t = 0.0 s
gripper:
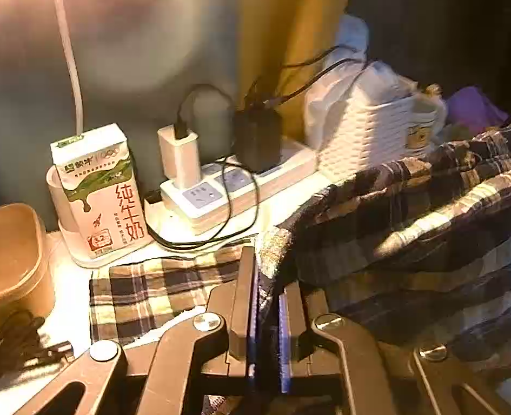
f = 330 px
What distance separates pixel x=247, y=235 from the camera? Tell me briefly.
13.1 in, roughly.
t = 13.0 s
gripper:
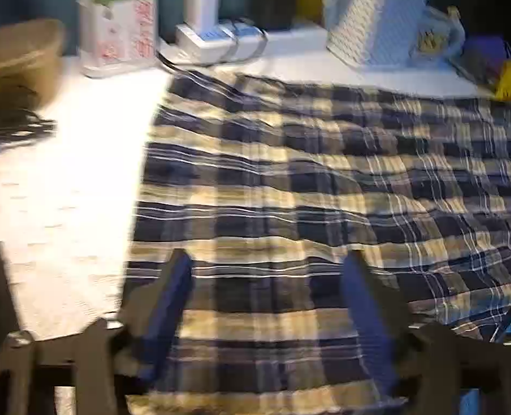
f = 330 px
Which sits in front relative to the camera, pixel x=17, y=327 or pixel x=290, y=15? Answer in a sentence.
It's pixel x=17, y=327.
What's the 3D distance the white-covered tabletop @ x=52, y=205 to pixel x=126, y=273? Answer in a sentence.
The distance is about 3.0 in.
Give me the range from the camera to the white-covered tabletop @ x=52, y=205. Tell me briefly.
Looks like 7.6 in.
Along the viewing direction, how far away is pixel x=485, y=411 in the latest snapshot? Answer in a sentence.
It's roughly 2.2 in from the lens.
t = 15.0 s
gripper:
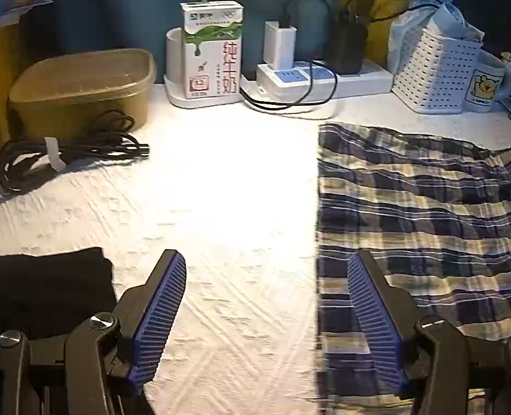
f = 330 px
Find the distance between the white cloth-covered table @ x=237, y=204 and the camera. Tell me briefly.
Depth: 10.7 in.
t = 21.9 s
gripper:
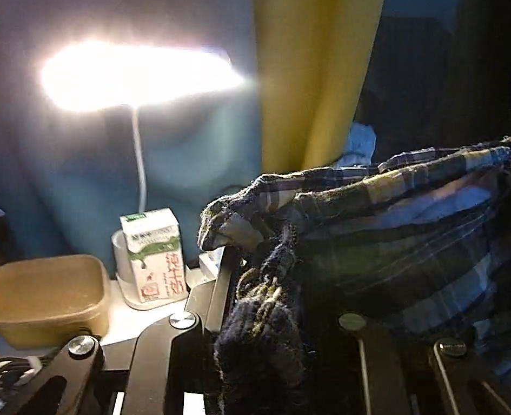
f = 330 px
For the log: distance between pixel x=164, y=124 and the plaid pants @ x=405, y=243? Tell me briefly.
Around 11.3 in.
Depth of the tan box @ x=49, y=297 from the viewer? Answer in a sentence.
It's about 12.6 in away.
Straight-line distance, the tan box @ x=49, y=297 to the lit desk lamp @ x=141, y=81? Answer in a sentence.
I get 10.2 in.
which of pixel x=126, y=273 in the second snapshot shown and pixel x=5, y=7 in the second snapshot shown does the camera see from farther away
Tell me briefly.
pixel x=5, y=7 in the second snapshot shown
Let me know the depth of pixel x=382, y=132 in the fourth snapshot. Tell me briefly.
23.5 in, roughly.
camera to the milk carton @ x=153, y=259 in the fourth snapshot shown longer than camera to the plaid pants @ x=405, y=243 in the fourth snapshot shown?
Yes
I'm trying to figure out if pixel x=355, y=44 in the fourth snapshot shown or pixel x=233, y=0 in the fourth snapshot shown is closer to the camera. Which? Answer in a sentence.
Pixel x=233, y=0 in the fourth snapshot shown is nearer.
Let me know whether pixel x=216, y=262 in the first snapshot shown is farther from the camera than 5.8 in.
Yes
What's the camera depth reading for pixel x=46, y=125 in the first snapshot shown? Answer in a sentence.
That's 10.2 in.
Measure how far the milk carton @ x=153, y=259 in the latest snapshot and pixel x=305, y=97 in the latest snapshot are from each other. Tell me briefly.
Approximately 10.9 in.
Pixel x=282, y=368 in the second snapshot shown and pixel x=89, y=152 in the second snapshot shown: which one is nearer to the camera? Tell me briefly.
Pixel x=282, y=368 in the second snapshot shown, it seems.
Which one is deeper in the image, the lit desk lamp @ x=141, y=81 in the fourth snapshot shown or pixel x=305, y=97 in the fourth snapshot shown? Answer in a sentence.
That's pixel x=305, y=97 in the fourth snapshot shown.
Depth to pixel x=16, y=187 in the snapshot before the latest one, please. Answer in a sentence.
The depth is 9.8 in.
